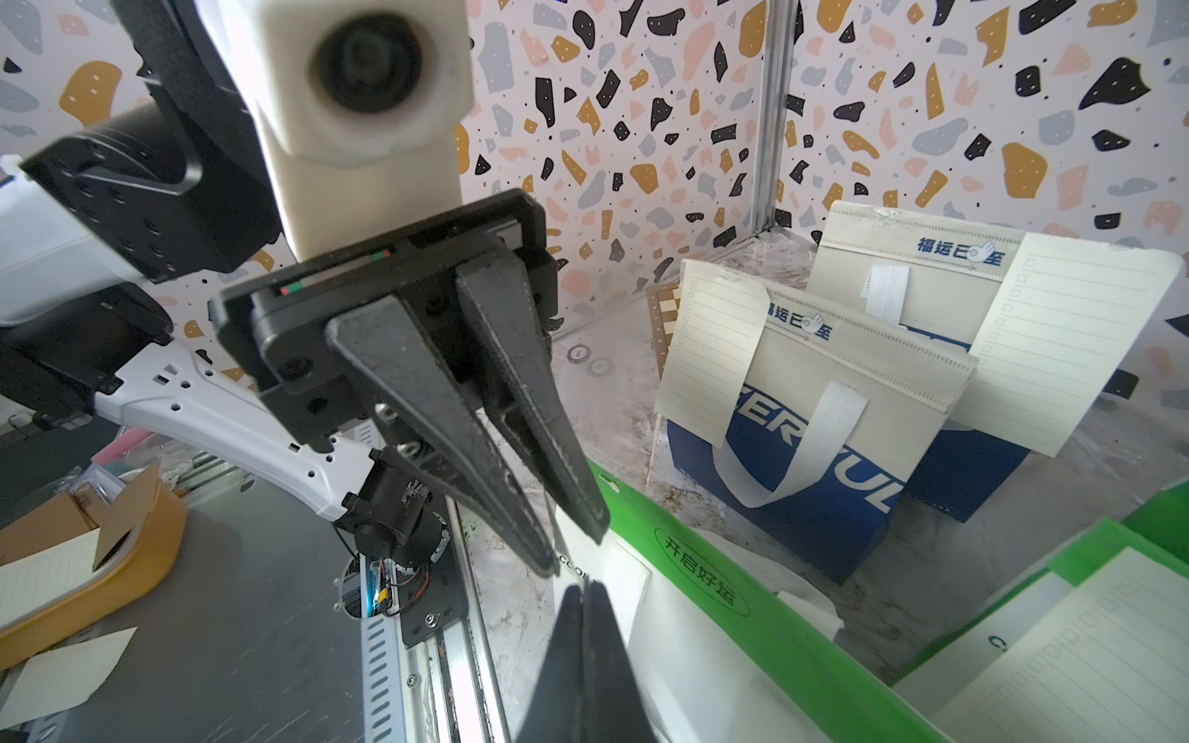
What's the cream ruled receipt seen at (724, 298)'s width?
roughly 0.068 m
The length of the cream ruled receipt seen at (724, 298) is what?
roughly 0.135 m
